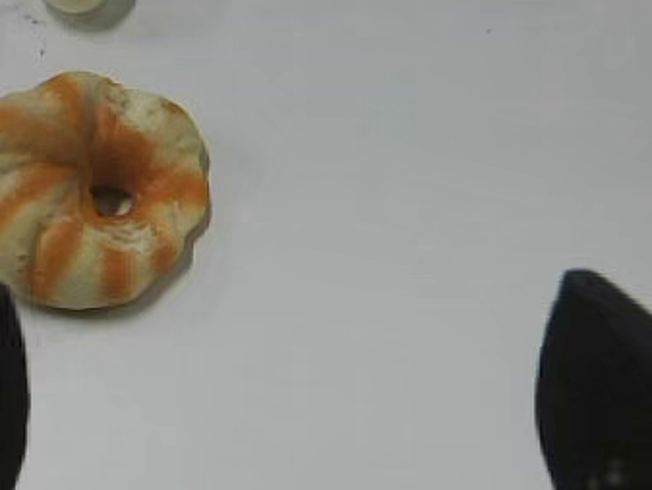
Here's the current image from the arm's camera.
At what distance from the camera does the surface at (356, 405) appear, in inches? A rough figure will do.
15 in.
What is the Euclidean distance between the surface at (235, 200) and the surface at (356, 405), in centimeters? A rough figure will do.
11 cm.
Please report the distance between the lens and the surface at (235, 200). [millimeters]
419 mm.
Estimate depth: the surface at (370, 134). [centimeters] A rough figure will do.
44 cm.
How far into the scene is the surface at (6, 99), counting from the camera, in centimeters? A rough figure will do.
38 cm.
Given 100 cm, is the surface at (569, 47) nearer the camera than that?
Yes.
